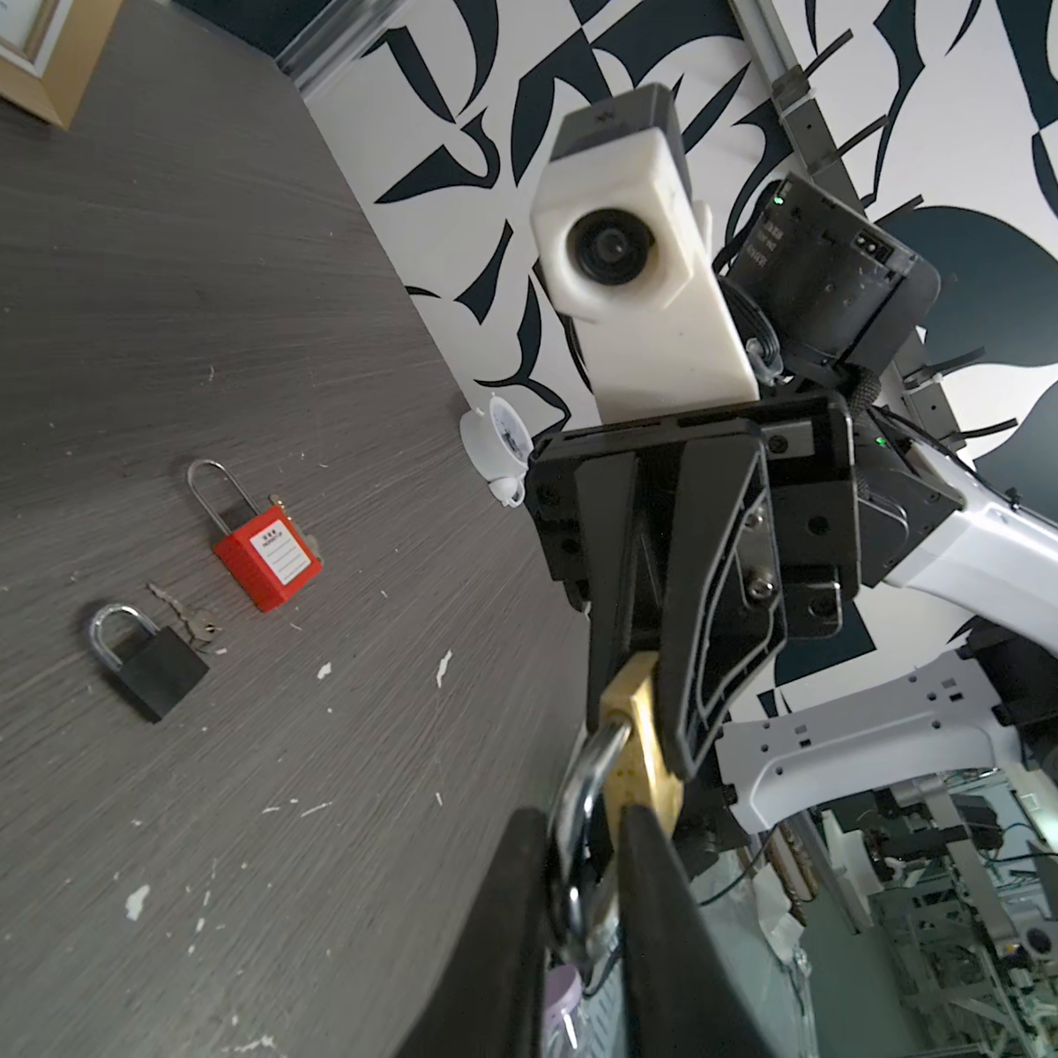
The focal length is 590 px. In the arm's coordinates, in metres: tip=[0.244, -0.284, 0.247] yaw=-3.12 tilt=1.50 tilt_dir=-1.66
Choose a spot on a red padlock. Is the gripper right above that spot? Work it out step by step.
Red padlock: at (266, 553)
Spot straight below the gripper: (572, 847)
Error right in the image ≈ -0.003 m
Error up in the image ≈ 0.214 m
Image right, in the arm's axes = (cos(yaw), sin(yaw)) = (cos(-3.12), sin(-3.12)) = (-1.000, -0.022)
Image up, in the arm's axes = (-sin(yaw), cos(yaw)) = (0.022, -1.000)
Move = error right × image right + error up × image up = -0.003 × (-1.000, -0.022) + 0.214 × (0.022, -1.000) = (0.008, -0.214) m
New position = tip + move = (0.244, -0.284) + (0.008, -0.214) = (0.252, -0.498) m
Distance to move = √(0.008² + (-0.214)²) = 0.214 m
Lined up (within 0.02 m)? 0.214 ≥ 0.02, so no
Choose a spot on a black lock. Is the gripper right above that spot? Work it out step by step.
Black lock: at (160, 670)
Spot straight below the gripper: (572, 847)
Error right in the image ≈ -0.012 m
Error up in the image ≈ 0.134 m
Image right, in the arm's axes = (cos(yaw), sin(yaw)) = (cos(-3.12), sin(-3.12)) = (-1.000, -0.022)
Image up, in the arm's axes = (-sin(yaw), cos(yaw)) = (0.022, -1.000)
Move = error right × image right + error up × image up = -0.012 × (-1.000, -0.022) + 0.134 × (0.022, -1.000) = (0.015, -0.134) m
New position = tip + move = (0.244, -0.284) + (0.015, -0.134) = (0.259, -0.418) m
Distance to move = √(0.015² + (-0.134)²) = 0.135 m
Lined up (within 0.02 m)? 0.135 ≥ 0.02, so no
